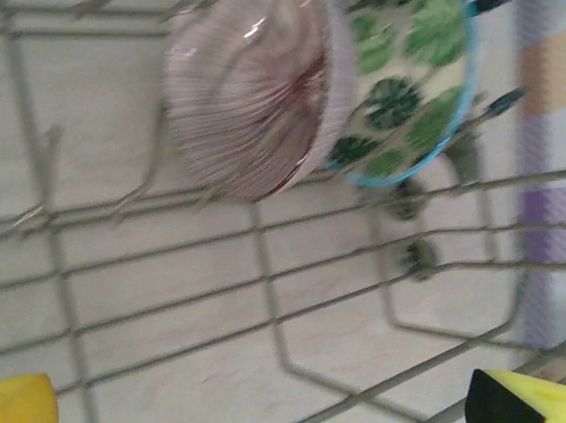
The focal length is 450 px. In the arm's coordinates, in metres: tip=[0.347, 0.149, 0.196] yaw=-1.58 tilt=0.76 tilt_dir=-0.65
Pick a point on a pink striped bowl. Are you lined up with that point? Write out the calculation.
Pink striped bowl: pixel (248, 77)
Where the gripper would land if lowered straight down: (103, 328)
Gap right in the picture ≈ 0.063 m
Gap up in the picture ≈ 0.135 m
Picture right, in the arm's axes = (cos(yaw), sin(yaw)) = (cos(-1.58), sin(-1.58)) = (-0.009, -1.000)
Picture up, in the arm's axes = (-sin(yaw), cos(yaw)) = (1.000, -0.009)
Move = gap right * picture right + gap up * picture up = 0.063 * (-0.009, -1.000) + 0.135 * (1.000, -0.009) = (0.134, -0.064) m
Goal = tip + move = (0.347, 0.149) + (0.134, -0.064) = (0.481, 0.085) m
Length of the move = sqrt(0.134^2 + (-0.064)^2) = 0.148 m
Lined up (within 0.02 m)? 0.148 >= 0.02, so no
